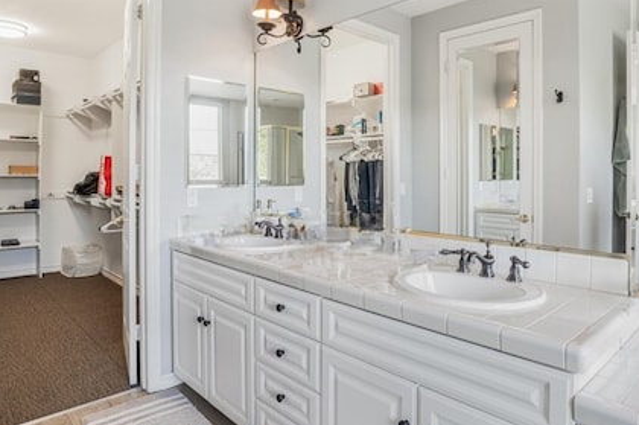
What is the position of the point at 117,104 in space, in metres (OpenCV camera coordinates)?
(-2.12, -1.16, 4.76)

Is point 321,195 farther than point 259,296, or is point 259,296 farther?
point 321,195

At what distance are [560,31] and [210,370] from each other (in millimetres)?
2126

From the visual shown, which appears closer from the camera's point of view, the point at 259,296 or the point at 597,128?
the point at 597,128

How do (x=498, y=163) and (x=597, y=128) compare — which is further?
(x=498, y=163)

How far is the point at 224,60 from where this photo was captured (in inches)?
110

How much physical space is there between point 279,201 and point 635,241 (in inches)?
76.8

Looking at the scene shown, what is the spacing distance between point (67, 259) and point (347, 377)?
16.5 ft

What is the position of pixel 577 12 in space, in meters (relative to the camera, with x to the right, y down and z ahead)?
(0.92, -0.71, 1.51)

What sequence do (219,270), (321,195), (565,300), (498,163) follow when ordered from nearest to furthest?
(565,300), (498,163), (219,270), (321,195)

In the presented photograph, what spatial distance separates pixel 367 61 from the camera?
2260 mm

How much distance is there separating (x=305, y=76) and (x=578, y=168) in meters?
1.64

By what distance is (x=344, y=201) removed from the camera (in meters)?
2.49

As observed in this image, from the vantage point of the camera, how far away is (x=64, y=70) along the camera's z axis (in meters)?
5.60

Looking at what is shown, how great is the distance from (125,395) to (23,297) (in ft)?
8.65

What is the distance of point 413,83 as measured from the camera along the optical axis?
2.04 metres

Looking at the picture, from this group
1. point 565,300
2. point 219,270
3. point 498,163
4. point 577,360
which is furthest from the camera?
point 219,270

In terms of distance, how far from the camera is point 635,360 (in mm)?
1140

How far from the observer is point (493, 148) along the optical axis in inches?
70.4

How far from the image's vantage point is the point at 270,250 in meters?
2.27

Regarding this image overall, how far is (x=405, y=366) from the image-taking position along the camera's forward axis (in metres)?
1.35

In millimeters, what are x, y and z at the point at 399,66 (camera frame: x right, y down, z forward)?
(386, -705, 2088)

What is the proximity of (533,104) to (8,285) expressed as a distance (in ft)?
17.9
